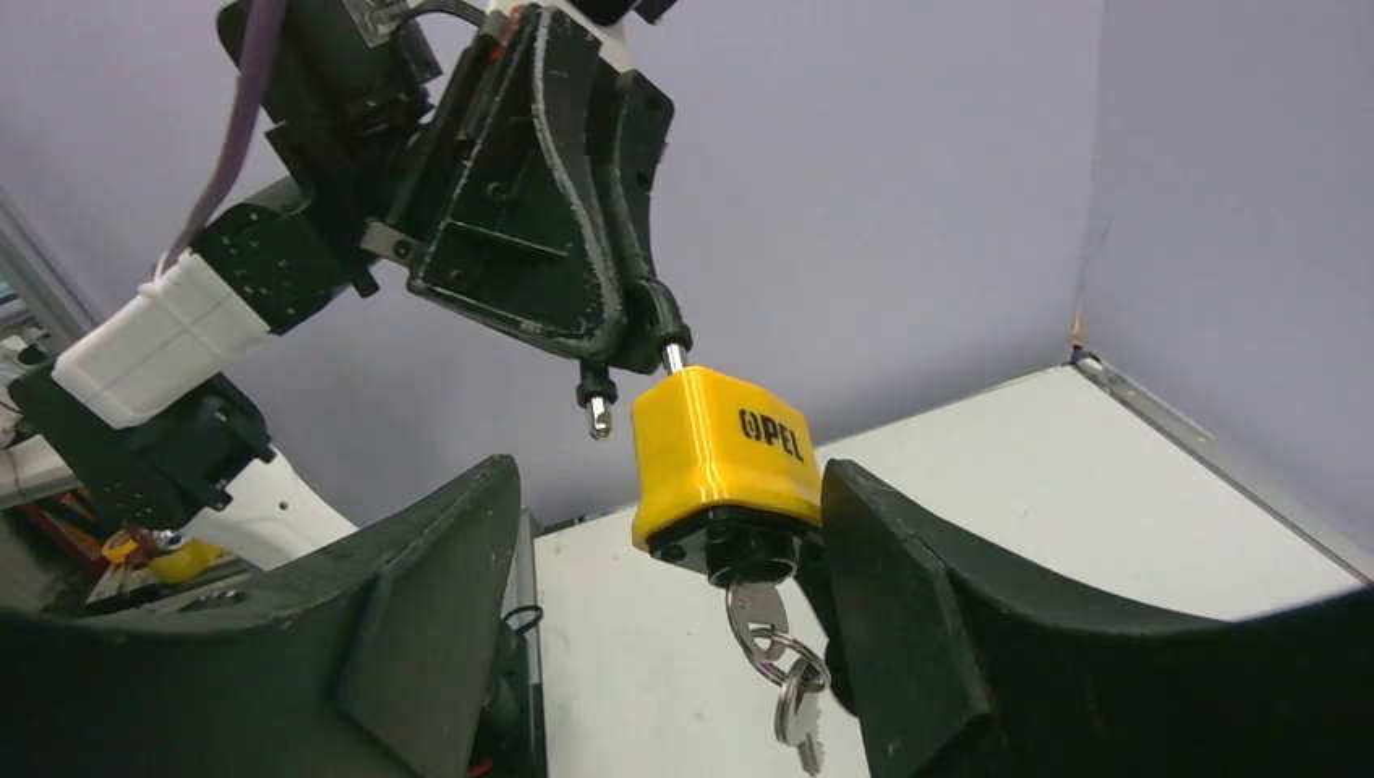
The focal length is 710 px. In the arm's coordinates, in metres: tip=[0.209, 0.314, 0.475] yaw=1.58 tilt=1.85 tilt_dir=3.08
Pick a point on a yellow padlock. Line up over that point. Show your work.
Yellow padlock: at (728, 519)
Spot straight below the gripper: (668, 473)
Error right in the picture ~ 0.012 m
Error up in the picture ~ -0.018 m
Picture right, in the arm's axes = (cos(yaw), sin(yaw)) = (cos(1.58), sin(1.58)) = (-0.009, 1.000)
Picture up, in the arm's axes = (-sin(yaw), cos(yaw)) = (-1.000, -0.009)
Move = error right * picture right + error up * picture up = 0.012 * (-0.009, 1.000) + (-0.018) * (-1.000, -0.009) = (0.018, 0.012) m
Target = tip + move = (0.209, 0.314) + (0.018, 0.012) = (0.227, 0.326) m
Distance to move = sqrt(0.018**2 + 0.012**2) = 0.022 m
Lined up before the move (within 0.02 m)? 0.022 >= 0.02, so no
